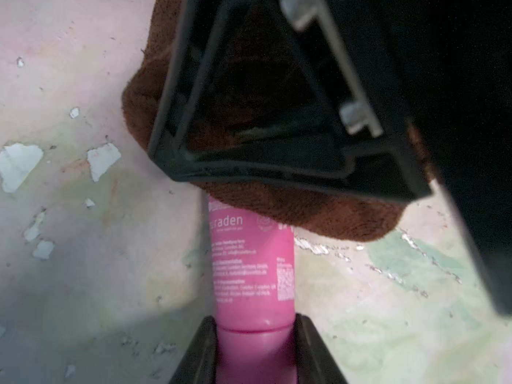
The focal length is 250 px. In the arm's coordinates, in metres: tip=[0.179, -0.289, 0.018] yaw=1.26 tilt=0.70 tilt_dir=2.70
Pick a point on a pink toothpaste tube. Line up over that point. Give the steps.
Pink toothpaste tube: at (252, 242)
Where the gripper would land: (256, 318)
Offset right in the image ≈ -0.003 m
Offset up in the image ≈ 0.026 m
Image right, in the arm's axes = (cos(yaw), sin(yaw)) = (cos(1.26), sin(1.26)) = (0.306, 0.952)
Image up, in the arm's axes = (-sin(yaw), cos(yaw)) = (-0.952, 0.306)
Move = offset right × image right + offset up × image up = -0.003 × (0.306, 0.952) + 0.026 × (-0.952, 0.306) = (-0.026, 0.005) m
New position = tip + move = (0.179, -0.289) + (-0.026, 0.005) = (0.153, -0.284) m
Length of the move = √((-0.026)² + 0.005²) = 0.026 m
Lined up already (within 0.02 m)? 0.026 ≥ 0.02, so no
